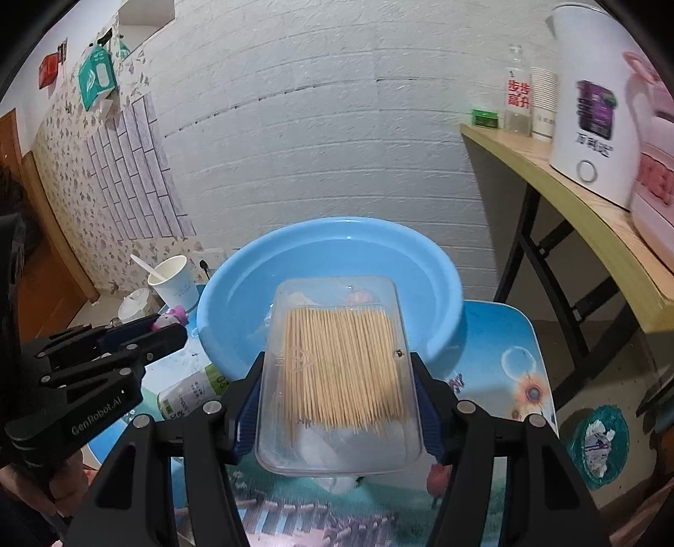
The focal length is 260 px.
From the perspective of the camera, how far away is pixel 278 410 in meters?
0.09

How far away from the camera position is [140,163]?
0.67m

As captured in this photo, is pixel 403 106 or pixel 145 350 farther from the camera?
pixel 403 106

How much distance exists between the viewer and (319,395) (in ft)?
0.33

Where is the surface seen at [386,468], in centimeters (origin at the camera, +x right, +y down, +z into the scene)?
(1.8, 6.8, 7.9)

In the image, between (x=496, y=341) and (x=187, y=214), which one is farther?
(x=187, y=214)

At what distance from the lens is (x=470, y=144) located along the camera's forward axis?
0.49 metres

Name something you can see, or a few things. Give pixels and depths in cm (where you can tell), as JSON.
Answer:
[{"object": "green-and-white roll", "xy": [192, 394], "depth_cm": 20.6}, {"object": "bin", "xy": [598, 446]}, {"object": "clear plastic toothpick box", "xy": [339, 370]}]

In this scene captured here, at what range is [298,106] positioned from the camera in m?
0.51

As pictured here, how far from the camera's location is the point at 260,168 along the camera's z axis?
647 millimetres

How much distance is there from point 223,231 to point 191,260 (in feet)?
0.90

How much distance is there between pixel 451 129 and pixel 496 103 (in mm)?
143

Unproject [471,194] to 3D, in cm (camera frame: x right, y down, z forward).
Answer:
(34.7, -24.7, 57.3)

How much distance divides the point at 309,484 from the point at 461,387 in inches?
6.89

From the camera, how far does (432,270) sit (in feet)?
0.83

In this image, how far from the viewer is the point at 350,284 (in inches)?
5.47

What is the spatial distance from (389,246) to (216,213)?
693 millimetres

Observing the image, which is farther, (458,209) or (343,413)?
(458,209)
